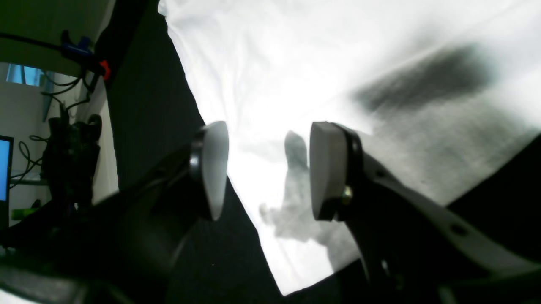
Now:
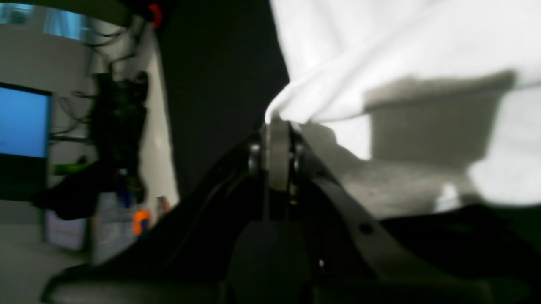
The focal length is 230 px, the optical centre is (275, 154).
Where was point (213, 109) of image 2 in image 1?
[147, 142]
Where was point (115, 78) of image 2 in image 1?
[71, 121]
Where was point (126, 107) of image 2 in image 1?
[79, 147]
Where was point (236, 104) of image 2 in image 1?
[162, 136]
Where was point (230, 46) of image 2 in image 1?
[157, 95]
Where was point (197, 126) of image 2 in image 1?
[137, 156]
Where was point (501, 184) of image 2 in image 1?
[270, 164]
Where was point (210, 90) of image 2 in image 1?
[145, 127]
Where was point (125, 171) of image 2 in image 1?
[76, 206]
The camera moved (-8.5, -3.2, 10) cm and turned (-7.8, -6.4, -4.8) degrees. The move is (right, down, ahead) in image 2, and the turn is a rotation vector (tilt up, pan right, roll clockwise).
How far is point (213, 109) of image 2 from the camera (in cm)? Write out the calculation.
Same point in image 1: (147, 142)
Lens distortion: small
With the camera's turn undone = (147, 142) rotated by (7.8, 6.4, 4.8) degrees = (179, 102)
Disparity in x = 179 - 213 = -34 px
Pixels from centre = 179 - 275 = -96 px
Depth = (focal length * move right - pixels from centre * move ahead) / disparity = (230 * (-8.5) - (-96) * 10) / (-34) = (-1955 - (-960)) / (-34) = -995 / (-34) = 29.3 cm
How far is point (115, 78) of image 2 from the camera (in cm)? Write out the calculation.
Same point in image 1: (71, 121)
Lens distortion: small
With the camera's turn undone = (71, 121) rotated by (7.8, 6.4, 4.8) degrees = (112, 77)
Disparity in x = 112 - 115 = -3 px, too small to triangulate
Estimated depth ~ 69.3 cm
